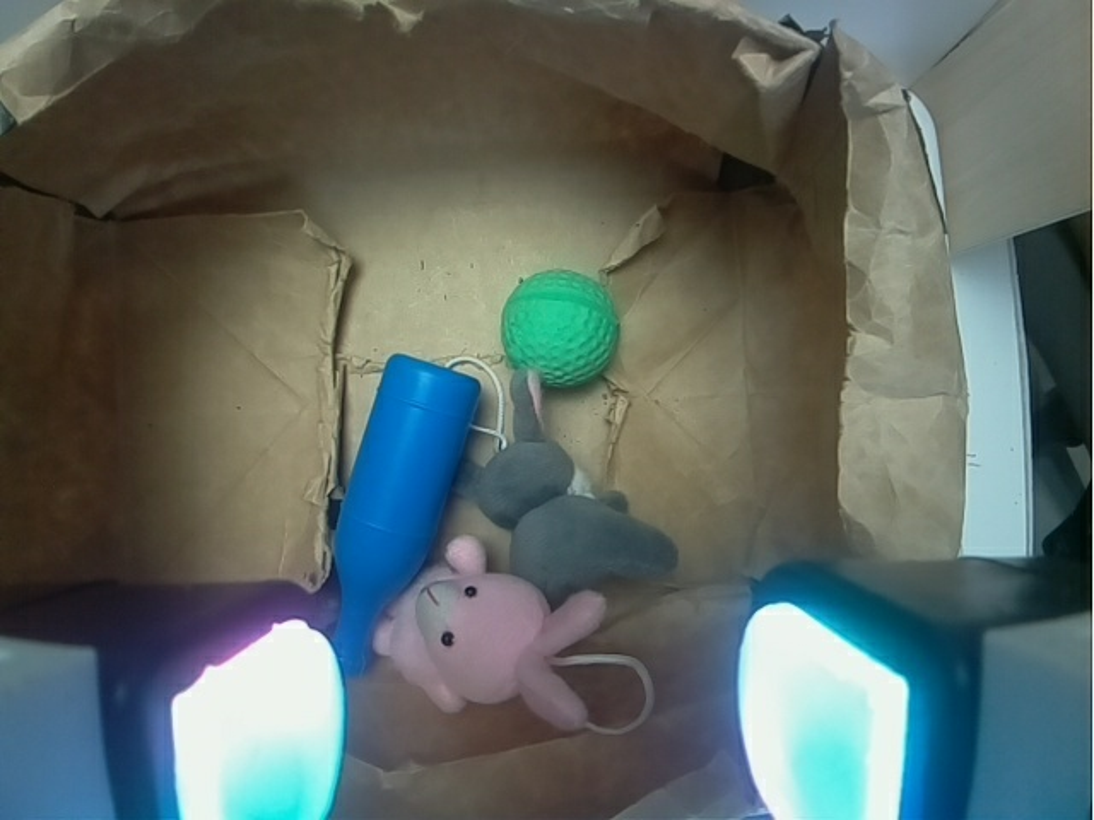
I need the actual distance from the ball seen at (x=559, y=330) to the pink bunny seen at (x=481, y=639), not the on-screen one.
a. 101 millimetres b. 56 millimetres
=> a.
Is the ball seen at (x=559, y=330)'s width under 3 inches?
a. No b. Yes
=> b.
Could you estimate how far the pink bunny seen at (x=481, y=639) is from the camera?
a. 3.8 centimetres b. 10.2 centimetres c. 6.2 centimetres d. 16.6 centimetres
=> d.
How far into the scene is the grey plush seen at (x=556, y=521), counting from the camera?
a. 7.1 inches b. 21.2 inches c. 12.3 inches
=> a.
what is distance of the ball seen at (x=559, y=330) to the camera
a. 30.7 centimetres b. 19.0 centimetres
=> b.
